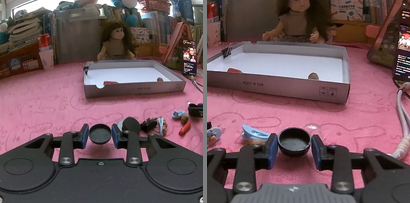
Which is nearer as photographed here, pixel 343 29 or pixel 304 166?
pixel 304 166

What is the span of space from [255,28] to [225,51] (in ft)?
0.86

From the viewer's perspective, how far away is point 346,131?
0.21 m

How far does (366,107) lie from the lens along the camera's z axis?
257 millimetres

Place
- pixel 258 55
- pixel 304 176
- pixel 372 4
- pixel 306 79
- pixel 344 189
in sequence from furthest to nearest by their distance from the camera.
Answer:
pixel 372 4
pixel 258 55
pixel 306 79
pixel 304 176
pixel 344 189

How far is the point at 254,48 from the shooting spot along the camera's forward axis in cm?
46.8

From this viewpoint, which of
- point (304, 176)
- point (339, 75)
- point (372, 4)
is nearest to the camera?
point (304, 176)

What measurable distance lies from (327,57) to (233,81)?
0.26m

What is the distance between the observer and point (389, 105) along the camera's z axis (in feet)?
0.87

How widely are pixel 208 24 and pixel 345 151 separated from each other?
66.4 centimetres

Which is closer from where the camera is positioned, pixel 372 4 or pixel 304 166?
pixel 304 166

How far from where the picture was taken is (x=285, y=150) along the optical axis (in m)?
0.15

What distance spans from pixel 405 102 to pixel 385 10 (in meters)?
0.44

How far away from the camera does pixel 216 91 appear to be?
0.27 m

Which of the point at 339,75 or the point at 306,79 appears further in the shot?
the point at 339,75

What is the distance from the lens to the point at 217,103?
24.5 cm

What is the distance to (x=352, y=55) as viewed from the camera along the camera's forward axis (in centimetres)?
48.7

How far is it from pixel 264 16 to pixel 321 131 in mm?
547

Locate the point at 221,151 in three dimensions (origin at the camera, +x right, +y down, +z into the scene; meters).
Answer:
(-0.048, 0.029, 0.082)

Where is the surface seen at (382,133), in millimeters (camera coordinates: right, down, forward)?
(99, 42, 207)

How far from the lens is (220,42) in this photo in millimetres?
599

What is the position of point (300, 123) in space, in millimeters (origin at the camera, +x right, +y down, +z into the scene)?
(-11, 28, 221)

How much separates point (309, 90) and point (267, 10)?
0.48 metres
